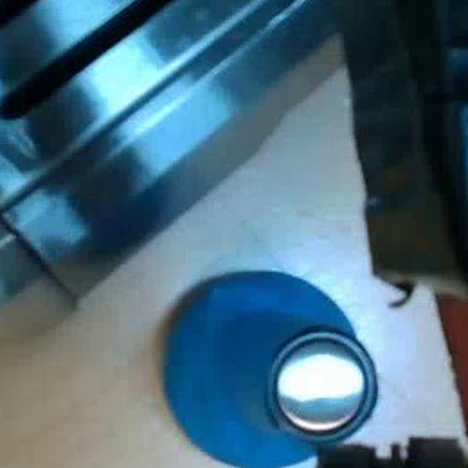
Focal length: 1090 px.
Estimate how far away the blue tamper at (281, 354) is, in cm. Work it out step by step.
Physical span ≈ 5.2 cm
Edges: (172, 418), (345, 318)
Span in the image = √((345 − 172)² + (418 − 318)²) = 200 px
Distance = focal length × physical span / span in the image = 1090 × 5.2 / 200 = 28.3 cm
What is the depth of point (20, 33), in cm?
21.4
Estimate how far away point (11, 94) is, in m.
0.214
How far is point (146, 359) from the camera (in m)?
0.276
